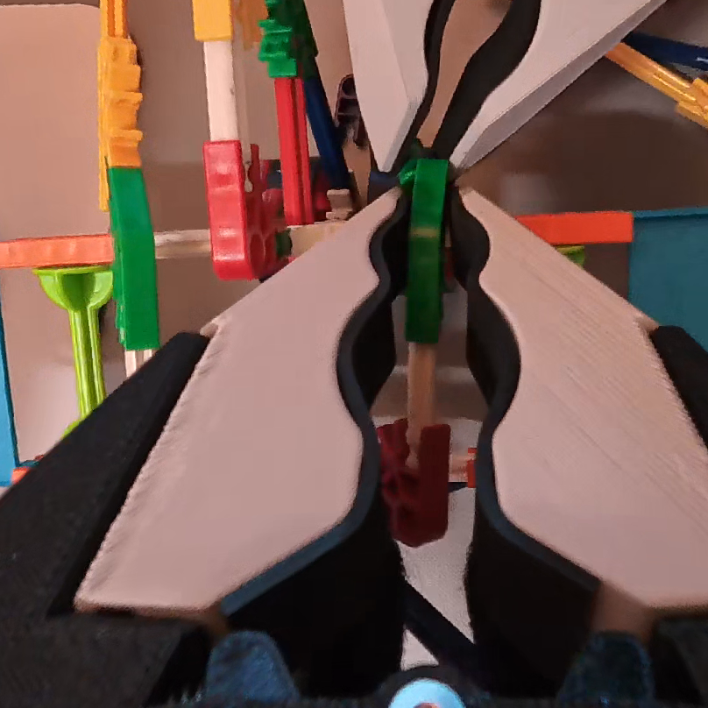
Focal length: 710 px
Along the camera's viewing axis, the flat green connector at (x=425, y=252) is 126 mm out.
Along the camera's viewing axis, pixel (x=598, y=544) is 68 mm out.
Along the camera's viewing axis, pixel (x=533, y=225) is 142 mm out.
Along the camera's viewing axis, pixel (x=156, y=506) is 77 mm out.
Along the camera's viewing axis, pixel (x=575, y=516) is 71 mm out.
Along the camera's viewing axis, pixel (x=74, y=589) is 71 mm out.
